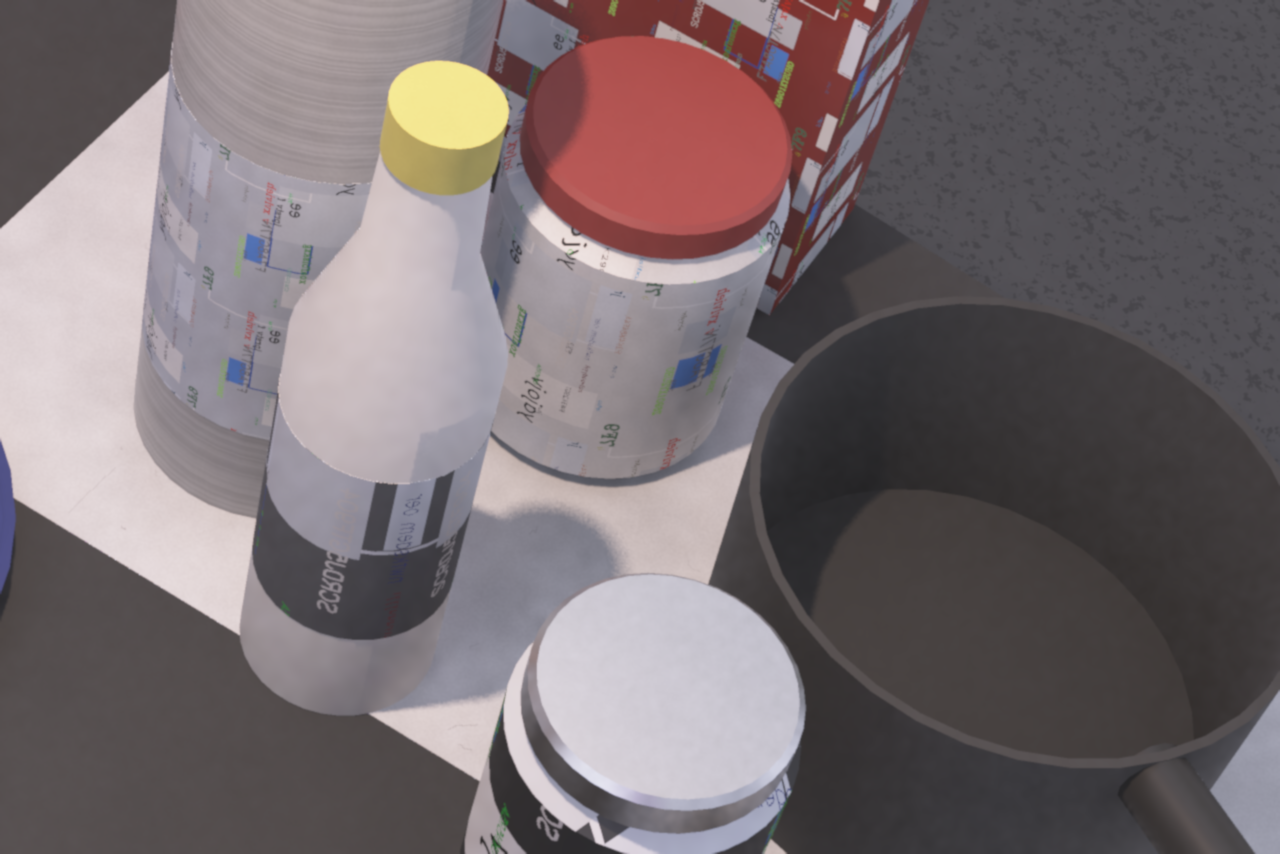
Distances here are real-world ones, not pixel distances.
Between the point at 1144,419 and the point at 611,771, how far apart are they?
0.28 metres

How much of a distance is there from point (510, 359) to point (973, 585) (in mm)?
167

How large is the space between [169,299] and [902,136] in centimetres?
129.1

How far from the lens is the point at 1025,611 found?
99.8cm

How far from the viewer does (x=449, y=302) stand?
0.81 metres

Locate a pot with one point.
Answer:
[1009, 585]

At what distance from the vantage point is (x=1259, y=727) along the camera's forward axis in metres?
0.99

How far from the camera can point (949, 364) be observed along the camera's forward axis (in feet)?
3.19

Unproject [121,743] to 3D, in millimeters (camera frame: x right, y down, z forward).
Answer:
(-151, 92, 908)

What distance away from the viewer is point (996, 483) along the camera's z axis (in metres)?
1.02

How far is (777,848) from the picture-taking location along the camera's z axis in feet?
3.05

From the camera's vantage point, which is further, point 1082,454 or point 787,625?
point 1082,454

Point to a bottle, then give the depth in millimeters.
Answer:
(383, 415), 820 millimeters

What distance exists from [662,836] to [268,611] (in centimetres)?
18.2

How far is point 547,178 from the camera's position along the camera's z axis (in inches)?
36.14

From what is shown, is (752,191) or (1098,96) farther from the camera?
(1098,96)

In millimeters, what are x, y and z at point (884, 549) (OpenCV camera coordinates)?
(79, 40, 1003)

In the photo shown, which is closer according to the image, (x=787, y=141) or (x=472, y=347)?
(x=472, y=347)

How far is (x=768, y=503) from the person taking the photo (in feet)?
3.22
